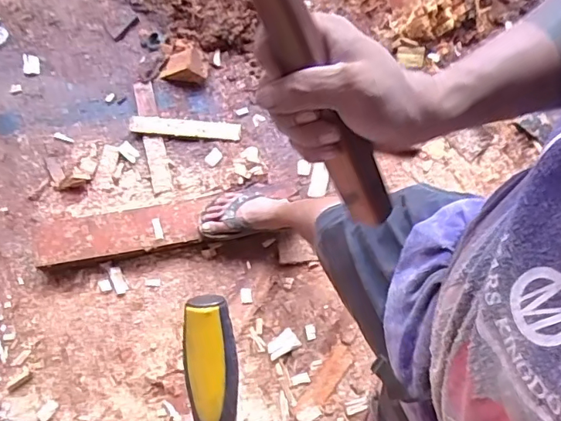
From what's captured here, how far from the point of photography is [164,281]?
1246mm

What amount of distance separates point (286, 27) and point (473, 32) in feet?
3.945

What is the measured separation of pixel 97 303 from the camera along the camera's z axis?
4.005ft

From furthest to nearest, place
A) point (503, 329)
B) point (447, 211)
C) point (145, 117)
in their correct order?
point (145, 117), point (447, 211), point (503, 329)

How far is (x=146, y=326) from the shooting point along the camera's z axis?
3.964 ft

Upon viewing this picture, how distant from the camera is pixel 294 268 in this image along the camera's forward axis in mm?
1255

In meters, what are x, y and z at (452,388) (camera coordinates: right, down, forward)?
(0.119, 0.124, 0.340)

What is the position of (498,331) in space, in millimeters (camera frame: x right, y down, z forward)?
(130, 72, 295)

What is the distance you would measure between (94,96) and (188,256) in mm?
557

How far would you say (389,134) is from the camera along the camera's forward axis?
326mm

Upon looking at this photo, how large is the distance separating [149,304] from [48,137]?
0.555 meters

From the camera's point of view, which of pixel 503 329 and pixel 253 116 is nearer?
pixel 503 329

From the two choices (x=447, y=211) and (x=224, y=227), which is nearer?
(x=447, y=211)

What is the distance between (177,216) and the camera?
1233mm

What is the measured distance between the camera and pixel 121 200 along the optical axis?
130.5cm

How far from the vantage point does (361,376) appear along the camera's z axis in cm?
118.9

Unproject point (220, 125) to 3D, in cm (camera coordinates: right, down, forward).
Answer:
(-16.5, -23.0, 136.4)

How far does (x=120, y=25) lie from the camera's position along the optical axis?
1.453 m

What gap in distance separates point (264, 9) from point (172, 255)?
100.4 centimetres

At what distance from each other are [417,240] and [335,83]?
0.249m

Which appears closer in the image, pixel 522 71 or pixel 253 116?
pixel 522 71

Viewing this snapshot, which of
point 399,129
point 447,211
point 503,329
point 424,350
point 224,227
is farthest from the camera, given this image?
point 224,227

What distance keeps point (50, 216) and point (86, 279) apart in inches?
8.13
